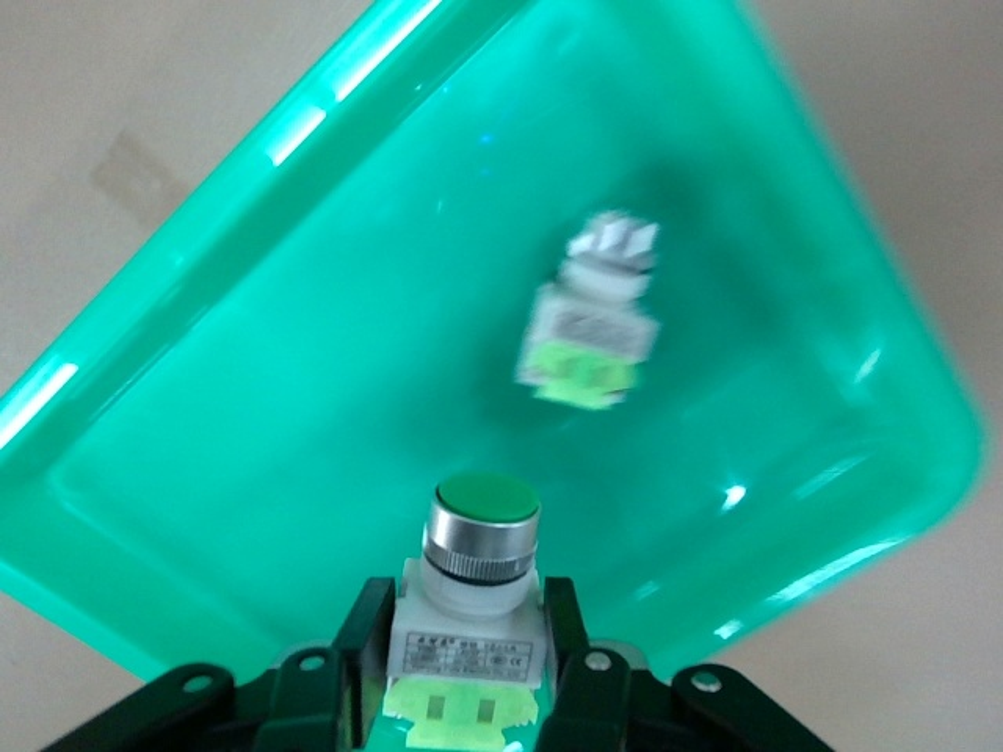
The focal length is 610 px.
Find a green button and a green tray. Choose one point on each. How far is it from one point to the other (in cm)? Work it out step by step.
Green button: pixel (478, 589), depth ≈ 14.4 cm
Green tray: pixel (237, 390), depth ≈ 23.8 cm
Gap across the image ≈ 10.9 cm
Depth gap = 23.8 − 14.4 = 9.4 cm
Total distance = √(gap across the image² + depth gap²) = √(10.9² + 9.4²) = 14.4 cm
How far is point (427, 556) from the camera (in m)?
0.152
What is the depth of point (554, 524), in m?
0.271
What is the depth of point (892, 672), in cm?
31.9
